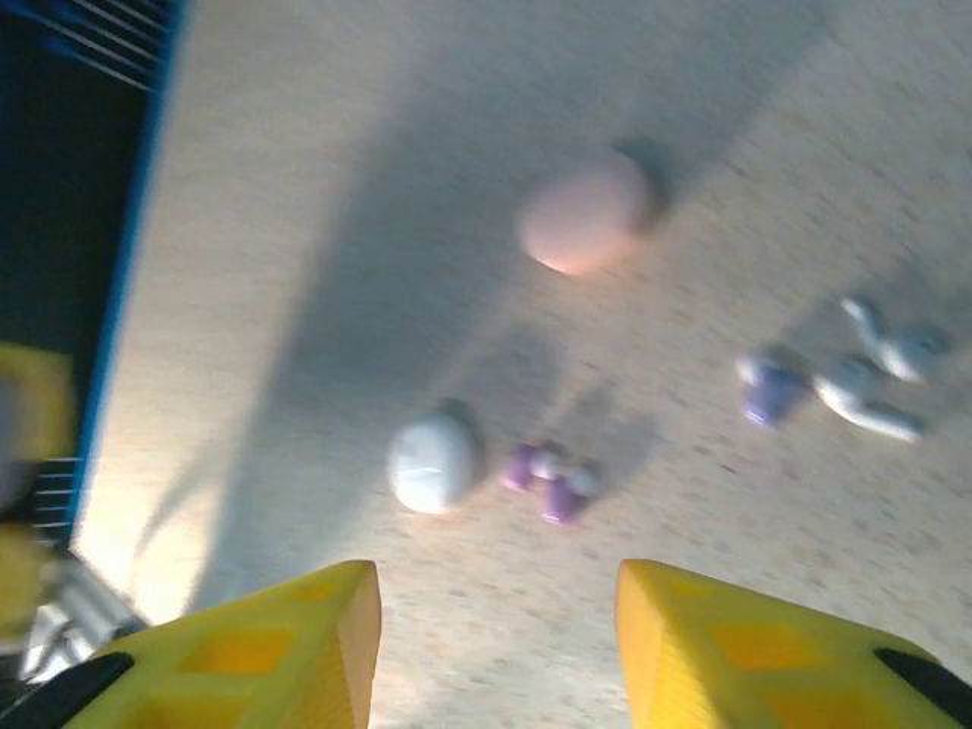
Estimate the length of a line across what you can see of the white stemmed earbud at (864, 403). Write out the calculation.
Actual size: about 2.9 cm
Endpoints: (831, 364), (892, 436)
Size in pixels = sqrt((892 - 831)^2 + (436 - 364)^2) = 94 px
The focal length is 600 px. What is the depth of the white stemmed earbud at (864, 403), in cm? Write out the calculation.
Distance from the camera = focal length * actual size / size in pixels = 600 * 2.9 / 94 = 18.5 cm
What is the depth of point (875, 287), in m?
0.201
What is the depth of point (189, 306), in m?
0.524
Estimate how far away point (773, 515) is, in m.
0.210
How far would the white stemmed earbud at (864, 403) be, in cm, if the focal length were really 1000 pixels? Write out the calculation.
Distance from the camera = focal length * actual size / size in pixels = 1000 * 2.9 / 94 = 30.9 cm
